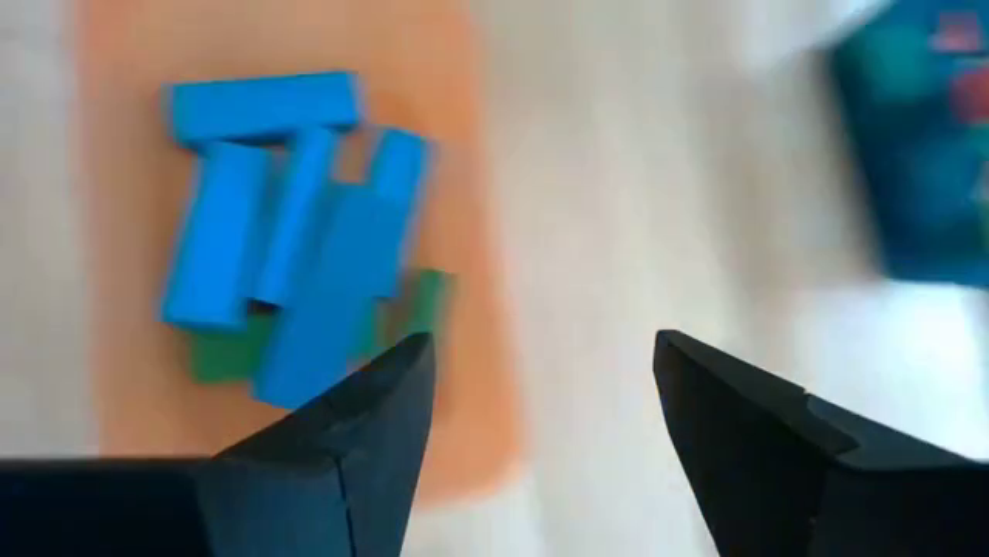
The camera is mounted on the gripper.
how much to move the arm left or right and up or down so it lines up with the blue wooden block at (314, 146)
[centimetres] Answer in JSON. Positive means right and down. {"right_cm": -8.5, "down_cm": -3.3}
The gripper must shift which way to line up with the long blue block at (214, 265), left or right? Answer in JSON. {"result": "left"}
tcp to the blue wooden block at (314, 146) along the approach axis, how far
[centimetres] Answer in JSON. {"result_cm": 11.7}
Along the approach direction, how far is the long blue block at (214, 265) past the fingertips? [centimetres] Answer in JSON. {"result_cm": 8.3}
